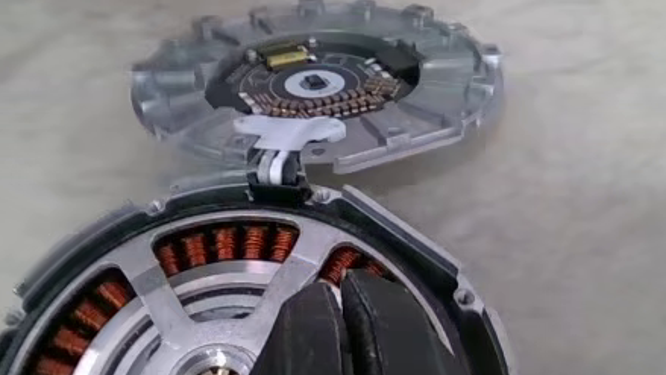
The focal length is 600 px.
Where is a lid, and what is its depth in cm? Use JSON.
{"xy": [410, 82], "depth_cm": 17.2}
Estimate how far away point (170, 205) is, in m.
0.133
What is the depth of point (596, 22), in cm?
18.4
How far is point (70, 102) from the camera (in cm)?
19.9
